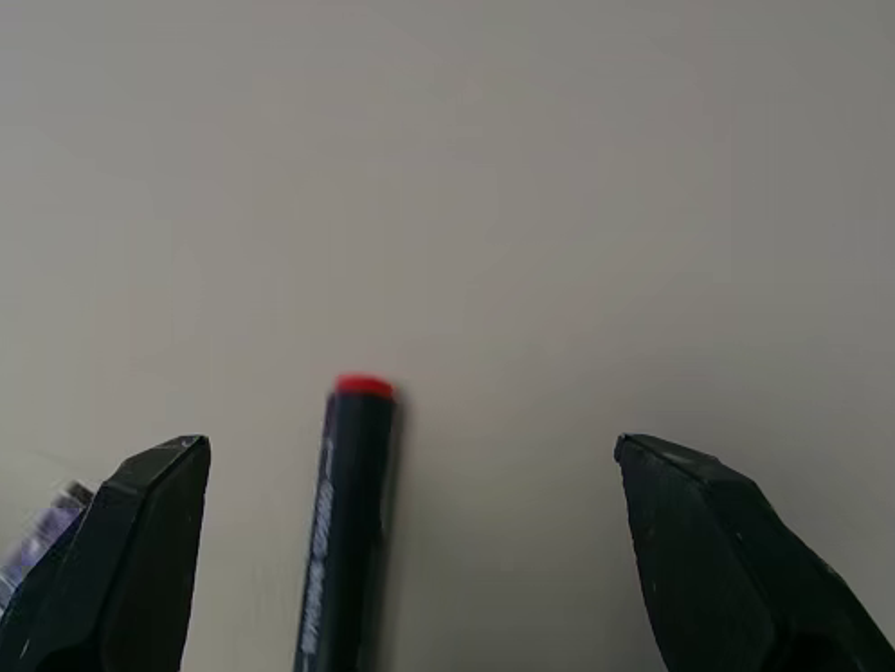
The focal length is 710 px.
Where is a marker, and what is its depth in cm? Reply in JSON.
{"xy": [344, 546], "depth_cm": 16.5}
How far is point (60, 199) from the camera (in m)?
0.230
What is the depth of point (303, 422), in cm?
19.3
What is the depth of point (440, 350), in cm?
19.5
